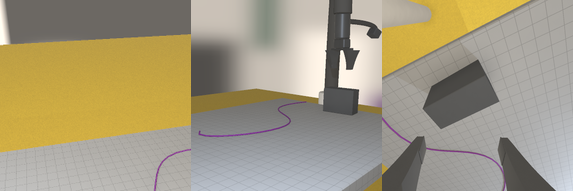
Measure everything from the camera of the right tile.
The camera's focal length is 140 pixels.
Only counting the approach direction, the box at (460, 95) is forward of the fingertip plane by 6 centimeters.
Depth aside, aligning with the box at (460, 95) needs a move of 0 centimeters to the left and 2 centimeters up.
